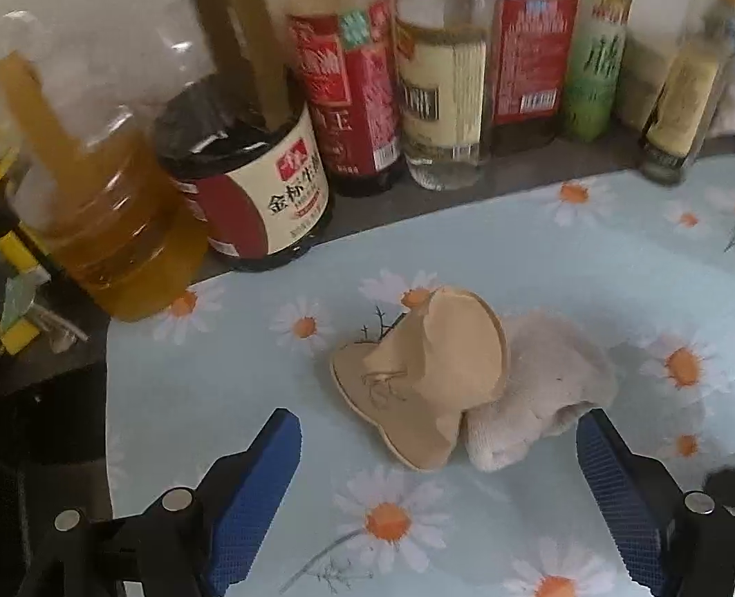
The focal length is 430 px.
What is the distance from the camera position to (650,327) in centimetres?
23.1

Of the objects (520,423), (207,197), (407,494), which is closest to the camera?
(520,423)

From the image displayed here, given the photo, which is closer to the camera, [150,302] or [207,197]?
[207,197]

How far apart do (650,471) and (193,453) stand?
0.248 meters

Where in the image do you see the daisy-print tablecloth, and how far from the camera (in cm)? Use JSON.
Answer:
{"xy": [578, 272], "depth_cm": 26.0}

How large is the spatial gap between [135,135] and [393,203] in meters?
0.191

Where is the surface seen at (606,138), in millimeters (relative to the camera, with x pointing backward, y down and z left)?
(-322, -148, -210)

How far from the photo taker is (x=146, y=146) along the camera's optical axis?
232 mm

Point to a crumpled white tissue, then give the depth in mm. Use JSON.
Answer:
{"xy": [543, 389], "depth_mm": 177}

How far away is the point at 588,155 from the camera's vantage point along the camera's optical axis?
0.314m

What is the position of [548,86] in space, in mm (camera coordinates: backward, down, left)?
(-272, -162, -130)

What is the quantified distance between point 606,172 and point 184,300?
34.8 cm

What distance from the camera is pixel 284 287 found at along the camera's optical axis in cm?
29.2

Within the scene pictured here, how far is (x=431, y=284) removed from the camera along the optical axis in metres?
0.274

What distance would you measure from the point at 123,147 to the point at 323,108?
12.9 cm

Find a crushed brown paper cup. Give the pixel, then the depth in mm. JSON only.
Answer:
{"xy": [423, 374], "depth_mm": 152}

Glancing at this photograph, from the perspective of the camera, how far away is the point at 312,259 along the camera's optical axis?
0.300 meters

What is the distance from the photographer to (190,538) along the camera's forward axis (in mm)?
70

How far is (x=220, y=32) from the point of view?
17.0 centimetres

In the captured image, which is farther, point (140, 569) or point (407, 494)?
point (407, 494)
